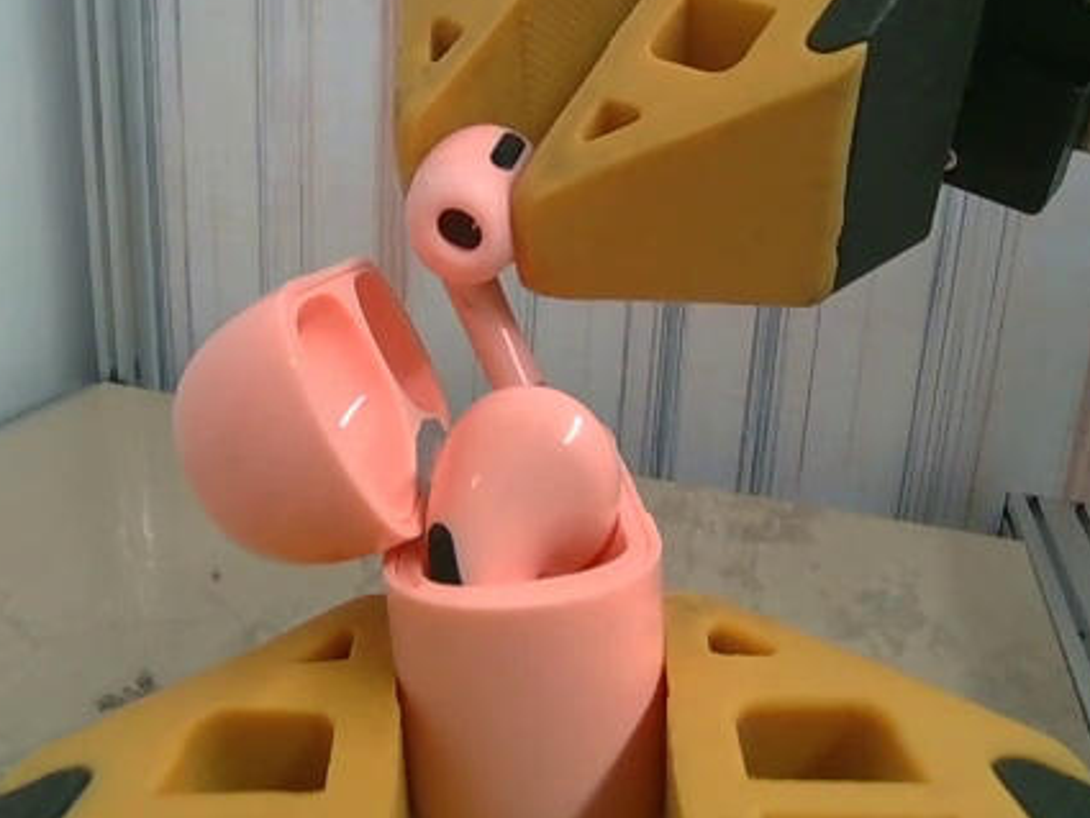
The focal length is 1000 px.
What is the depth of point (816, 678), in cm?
7.3
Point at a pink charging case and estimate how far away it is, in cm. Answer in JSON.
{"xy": [529, 683], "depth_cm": 6.8}
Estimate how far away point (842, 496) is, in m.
0.741
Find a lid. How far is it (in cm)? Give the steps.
Position in the image: (309, 401)
Opposite edges: (256, 303), (369, 553)
Size in pixels = sqrt((369 - 256)^2 + (553 - 303)^2) = 274 px
True size ≈ 2.1 cm
Distance from the camera = focal length * true size / size in pixels = 1000 * 2.1 / 274 = 7.7 cm
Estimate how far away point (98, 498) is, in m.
0.639
